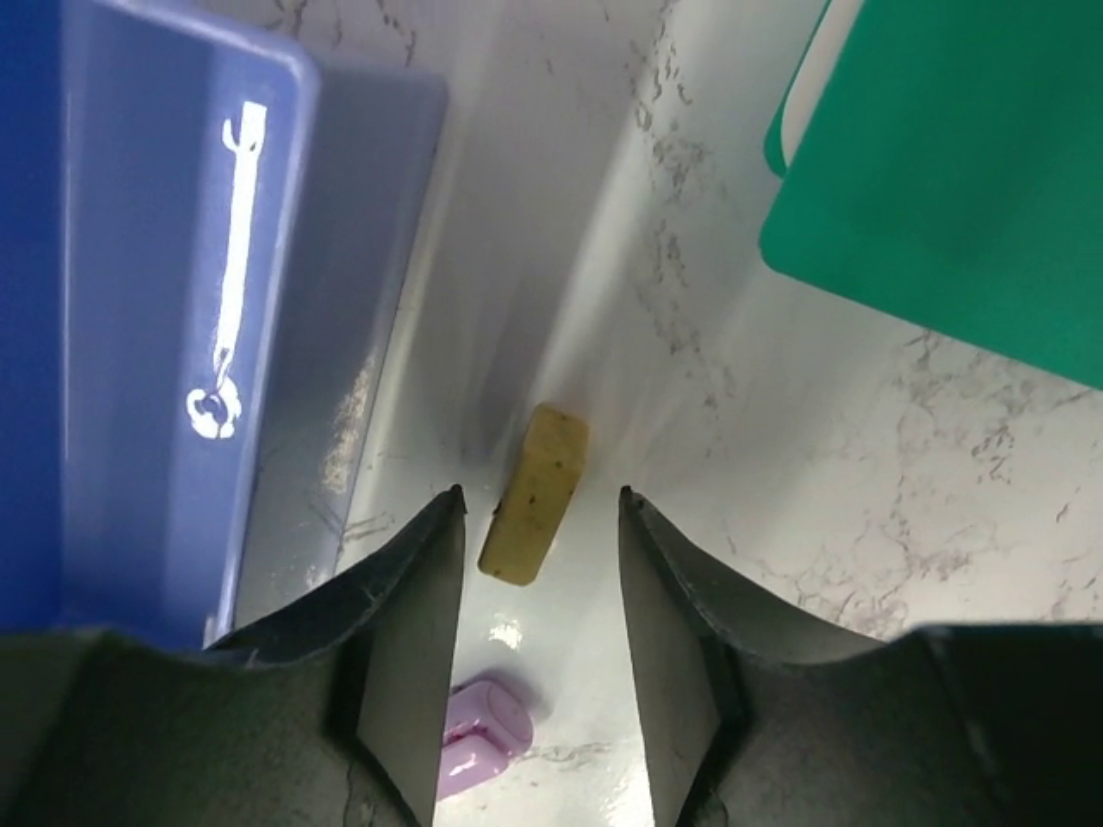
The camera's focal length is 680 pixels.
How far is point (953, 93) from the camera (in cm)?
8.6
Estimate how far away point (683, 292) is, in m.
0.135
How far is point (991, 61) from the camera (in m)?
0.084
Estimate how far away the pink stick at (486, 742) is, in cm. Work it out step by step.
Actual size ~ 2.7 cm
Endpoints: (482, 783), (495, 678)
Size in the image = sqrt((495 - 482)**2 + (783 - 678)**2) = 106 px
Distance = focal length * actual size / size in the image = 680 * 2.7 / 106 = 17.3 cm
